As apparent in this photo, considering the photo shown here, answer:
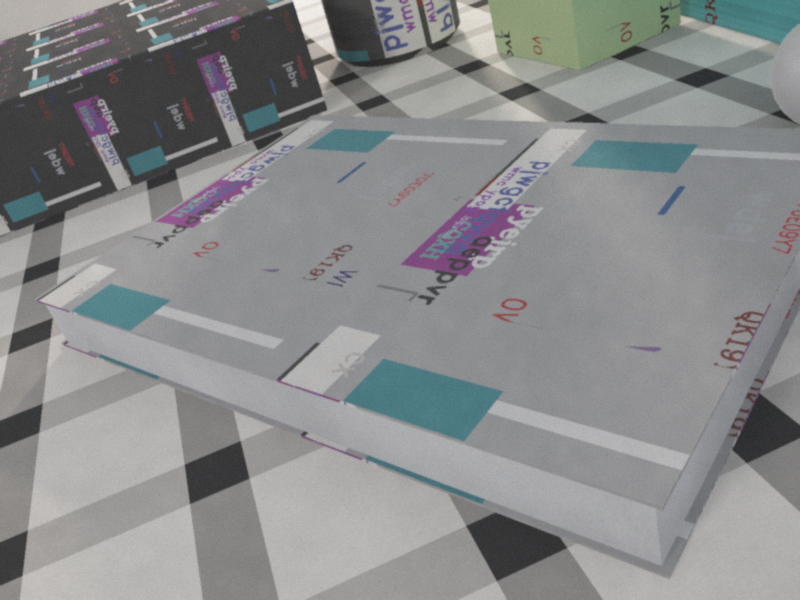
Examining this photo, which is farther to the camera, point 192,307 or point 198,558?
point 192,307

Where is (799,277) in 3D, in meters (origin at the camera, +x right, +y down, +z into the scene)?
(0.104, -0.006, 0.202)

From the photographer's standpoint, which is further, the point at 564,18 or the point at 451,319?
the point at 564,18

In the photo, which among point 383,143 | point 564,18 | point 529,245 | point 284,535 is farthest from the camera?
point 564,18

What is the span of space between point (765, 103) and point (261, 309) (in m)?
0.211

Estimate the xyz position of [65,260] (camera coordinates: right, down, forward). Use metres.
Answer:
(-0.148, -0.017, 0.344)

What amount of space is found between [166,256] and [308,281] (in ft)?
0.222

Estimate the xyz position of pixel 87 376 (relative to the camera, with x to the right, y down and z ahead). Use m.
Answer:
(-0.104, 0.025, 0.259)

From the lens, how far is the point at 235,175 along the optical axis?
32.0cm

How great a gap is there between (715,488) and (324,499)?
8.7 cm

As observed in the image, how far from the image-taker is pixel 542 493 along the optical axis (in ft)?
0.518

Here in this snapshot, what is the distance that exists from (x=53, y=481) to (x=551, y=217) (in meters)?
0.160

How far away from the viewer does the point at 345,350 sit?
0.650 ft

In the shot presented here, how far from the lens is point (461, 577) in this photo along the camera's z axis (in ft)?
0.520

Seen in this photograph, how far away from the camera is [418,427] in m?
0.168

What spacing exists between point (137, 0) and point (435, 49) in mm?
212

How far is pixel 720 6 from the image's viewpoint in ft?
1.225

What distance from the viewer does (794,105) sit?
260mm

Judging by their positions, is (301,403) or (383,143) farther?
(383,143)

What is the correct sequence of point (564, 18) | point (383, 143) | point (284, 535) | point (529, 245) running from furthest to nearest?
point (564, 18)
point (383, 143)
point (529, 245)
point (284, 535)

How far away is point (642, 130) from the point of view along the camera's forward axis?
260 mm

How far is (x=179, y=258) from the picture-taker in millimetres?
268

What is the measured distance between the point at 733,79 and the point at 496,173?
0.135 m
